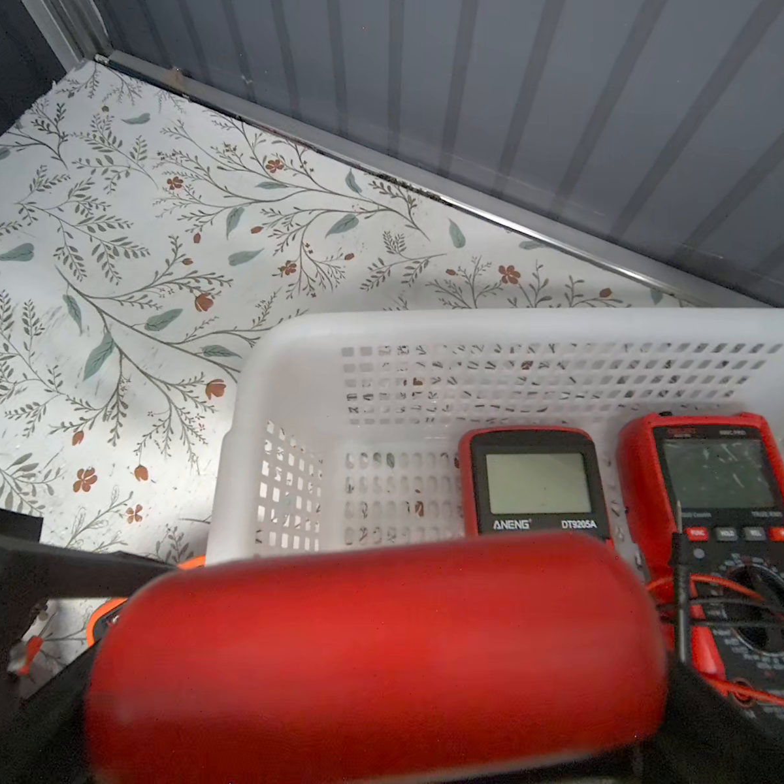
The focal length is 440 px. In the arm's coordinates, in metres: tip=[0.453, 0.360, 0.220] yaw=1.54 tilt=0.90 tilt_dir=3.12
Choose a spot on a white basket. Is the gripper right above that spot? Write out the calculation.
White basket: at (363, 390)
Spot straight below the gripper: (390, 619)
Offset right in the image ≈ -0.018 m
Offset up in the image ≈ 0.121 m
Image right, in the arm's axes = (cos(yaw), sin(yaw)) = (cos(1.54), sin(1.54)) = (0.031, 1.000)
Image up, in the arm's axes = (-sin(yaw), cos(yaw)) = (-1.000, 0.031)
Move = offset right × image right + offset up × image up = -0.018 × (0.031, 1.000) + 0.121 × (-1.000, 0.031) = (-0.122, -0.014) m
Goal = tip + move = (0.453, 0.360) + (-0.122, -0.014) = (0.331, 0.346) m
Distance to move = √((-0.122)² + (-0.014)²) = 0.123 m
Lined up (within 0.02 m)? 0.123 ≥ 0.02, so no
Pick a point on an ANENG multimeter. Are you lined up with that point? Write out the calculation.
ANENG multimeter: at (529, 466)
Spot straight below the gripper: (390, 619)
Offset right in the image ≈ 0.087 m
Offset up in the image ≈ 0.083 m
Image right, in the arm's axes = (cos(yaw), sin(yaw)) = (cos(1.54), sin(1.54)) = (0.031, 1.000)
Image up, in the arm's axes = (-sin(yaw), cos(yaw)) = (-1.000, 0.031)
Move = offset right × image right + offset up × image up = 0.087 × (0.031, 1.000) + 0.083 × (-1.000, 0.031) = (-0.080, 0.090) m
Goal = tip + move = (0.453, 0.360) + (-0.080, 0.090) = (0.373, 0.450) m
Distance to move = √((-0.080)² + 0.090²) = 0.120 m
Lined up (within 0.02 m)? 0.120 ≥ 0.02, so no
